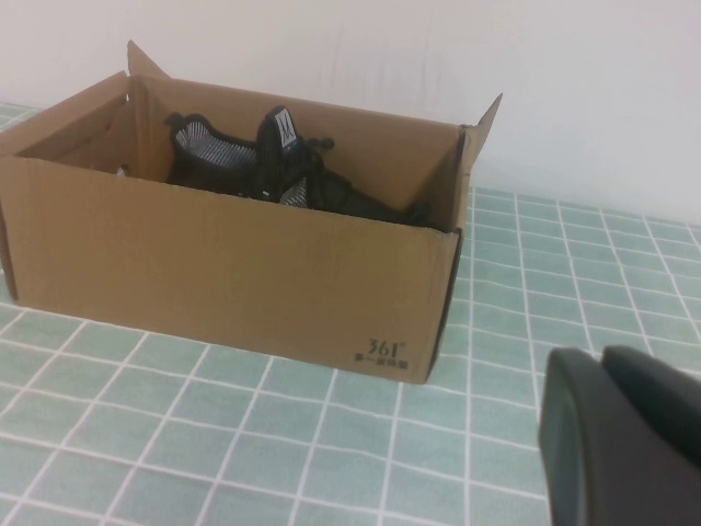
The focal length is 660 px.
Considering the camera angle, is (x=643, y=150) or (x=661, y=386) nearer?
(x=661, y=386)

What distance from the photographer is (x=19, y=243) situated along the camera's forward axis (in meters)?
0.466

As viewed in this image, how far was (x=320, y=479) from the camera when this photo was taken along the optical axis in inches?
15.28

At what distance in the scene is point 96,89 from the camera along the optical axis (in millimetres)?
573

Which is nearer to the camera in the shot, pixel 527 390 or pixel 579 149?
pixel 527 390

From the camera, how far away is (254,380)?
1.492 ft

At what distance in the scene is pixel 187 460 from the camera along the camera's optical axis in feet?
1.282

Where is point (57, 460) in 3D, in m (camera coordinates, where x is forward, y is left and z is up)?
(0.382, 0.165, -0.105)

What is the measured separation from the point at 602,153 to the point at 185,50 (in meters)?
0.497

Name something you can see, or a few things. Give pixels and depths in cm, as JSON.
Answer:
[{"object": "box", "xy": [220, 275], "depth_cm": 44.7}, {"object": "shoes", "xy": [275, 164], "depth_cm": 54.4}]

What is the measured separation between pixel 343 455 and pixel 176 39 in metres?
0.581

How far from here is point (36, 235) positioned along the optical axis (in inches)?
18.07

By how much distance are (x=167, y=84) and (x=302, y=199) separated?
18.1 cm

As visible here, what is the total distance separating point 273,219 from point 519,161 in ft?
1.465

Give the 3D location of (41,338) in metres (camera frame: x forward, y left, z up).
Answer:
(0.473, 0.216, -0.043)

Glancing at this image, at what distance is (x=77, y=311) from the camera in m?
0.492

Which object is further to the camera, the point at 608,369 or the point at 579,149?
the point at 579,149

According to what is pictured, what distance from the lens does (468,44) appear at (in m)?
0.722
